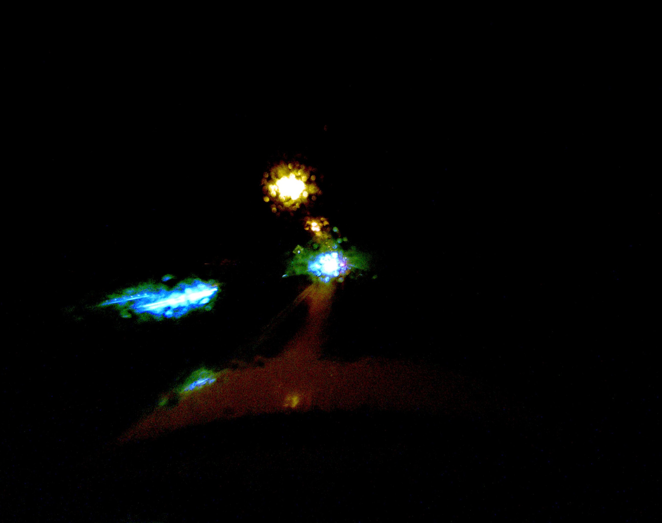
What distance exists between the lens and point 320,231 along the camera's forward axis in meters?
27.6

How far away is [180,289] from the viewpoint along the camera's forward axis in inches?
218

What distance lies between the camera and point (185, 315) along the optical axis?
18.1 feet

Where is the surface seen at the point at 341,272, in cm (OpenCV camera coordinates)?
(91, 191, 3733)

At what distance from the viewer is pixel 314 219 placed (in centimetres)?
2105

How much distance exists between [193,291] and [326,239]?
33.2 m

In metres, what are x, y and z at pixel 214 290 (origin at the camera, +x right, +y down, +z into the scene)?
(-2.89, 0.73, 5.92)

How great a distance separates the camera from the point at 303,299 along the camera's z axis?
10.1m

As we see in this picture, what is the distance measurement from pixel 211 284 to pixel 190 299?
0.55m

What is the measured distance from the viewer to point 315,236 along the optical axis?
36.6 m

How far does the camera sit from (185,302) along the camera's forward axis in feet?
18.2

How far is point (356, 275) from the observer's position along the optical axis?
26.1 metres

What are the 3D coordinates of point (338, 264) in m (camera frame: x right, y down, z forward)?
(0.40, 0.73, 37.38)

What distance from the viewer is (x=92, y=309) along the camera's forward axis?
6728 mm
